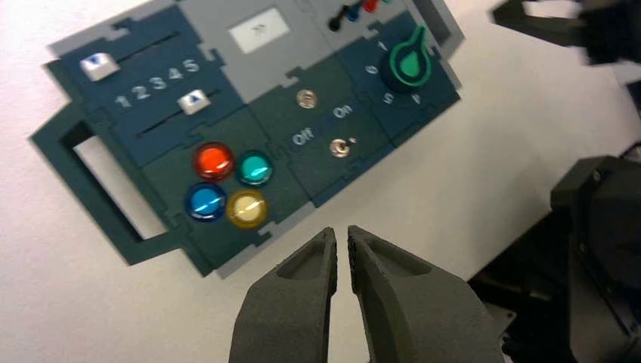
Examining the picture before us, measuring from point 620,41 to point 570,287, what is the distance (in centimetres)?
28.6

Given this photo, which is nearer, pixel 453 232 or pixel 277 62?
pixel 277 62

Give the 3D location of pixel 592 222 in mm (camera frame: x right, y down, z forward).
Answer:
(302, 43, 359)

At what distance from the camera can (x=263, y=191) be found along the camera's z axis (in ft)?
0.93

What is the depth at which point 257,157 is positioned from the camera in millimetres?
275

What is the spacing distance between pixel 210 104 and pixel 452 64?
0.34m

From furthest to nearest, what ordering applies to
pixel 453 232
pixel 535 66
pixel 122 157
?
pixel 535 66
pixel 453 232
pixel 122 157

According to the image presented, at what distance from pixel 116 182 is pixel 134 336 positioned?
151mm

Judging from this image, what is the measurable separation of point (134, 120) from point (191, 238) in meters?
0.10

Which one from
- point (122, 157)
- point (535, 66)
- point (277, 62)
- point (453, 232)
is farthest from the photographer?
point (535, 66)

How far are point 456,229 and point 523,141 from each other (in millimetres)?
181

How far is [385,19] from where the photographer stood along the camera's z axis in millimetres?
328

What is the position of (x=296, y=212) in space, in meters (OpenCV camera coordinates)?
(-0.020, 0.025, 0.291)

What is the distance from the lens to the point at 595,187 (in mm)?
371

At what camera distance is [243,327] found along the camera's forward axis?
70mm

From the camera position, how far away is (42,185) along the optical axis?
30.0 cm

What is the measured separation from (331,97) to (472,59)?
0.28 meters

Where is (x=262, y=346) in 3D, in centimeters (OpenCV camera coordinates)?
(-1.2, 3.4, 6.9)

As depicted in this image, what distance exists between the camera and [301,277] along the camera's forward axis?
0.292ft

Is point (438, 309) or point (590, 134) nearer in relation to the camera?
point (438, 309)

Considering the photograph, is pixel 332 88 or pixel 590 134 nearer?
pixel 332 88

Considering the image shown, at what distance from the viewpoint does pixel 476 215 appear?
1.495ft

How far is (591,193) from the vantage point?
369 mm
